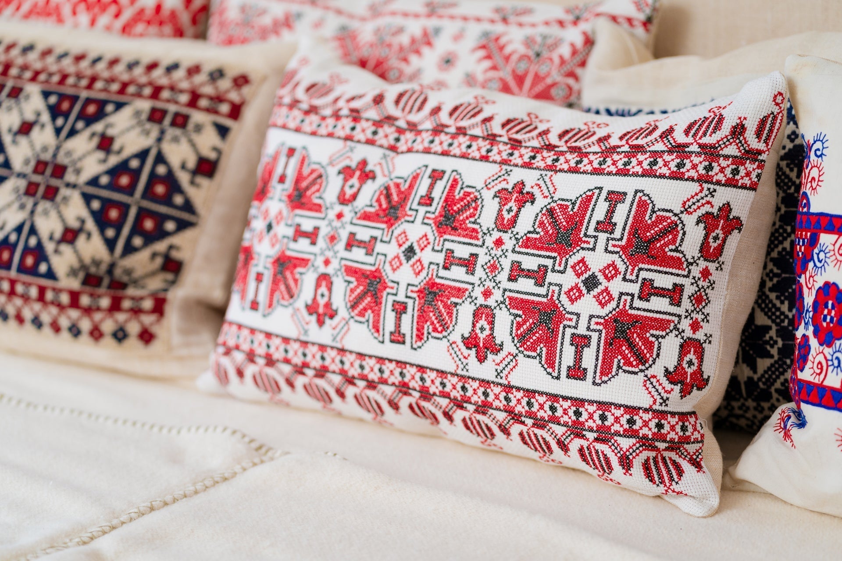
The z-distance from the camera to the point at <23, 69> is 127 cm.
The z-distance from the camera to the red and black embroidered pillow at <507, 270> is 97 cm.
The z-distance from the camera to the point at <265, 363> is 109 cm.
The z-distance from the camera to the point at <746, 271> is 95 cm.
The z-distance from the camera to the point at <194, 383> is 121 cm.
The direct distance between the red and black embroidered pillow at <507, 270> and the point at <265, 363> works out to 27 cm.
